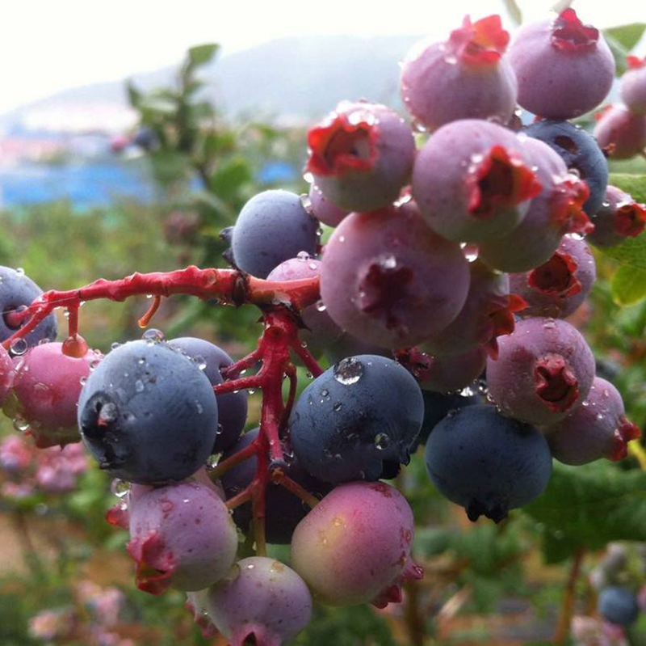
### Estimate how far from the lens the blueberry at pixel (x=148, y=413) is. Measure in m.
0.126

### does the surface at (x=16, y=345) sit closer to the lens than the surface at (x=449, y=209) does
no

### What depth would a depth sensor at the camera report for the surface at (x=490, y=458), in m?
0.144

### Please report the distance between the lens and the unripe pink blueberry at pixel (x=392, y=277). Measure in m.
0.117

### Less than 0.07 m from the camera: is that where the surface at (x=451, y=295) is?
no

